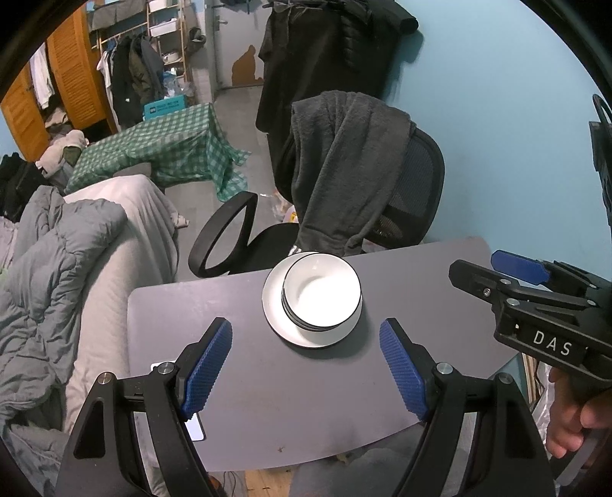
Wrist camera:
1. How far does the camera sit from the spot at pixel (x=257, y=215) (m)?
1.358
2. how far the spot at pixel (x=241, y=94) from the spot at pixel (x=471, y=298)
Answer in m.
2.831
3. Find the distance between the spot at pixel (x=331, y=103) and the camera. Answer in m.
0.464
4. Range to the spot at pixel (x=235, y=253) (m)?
0.709
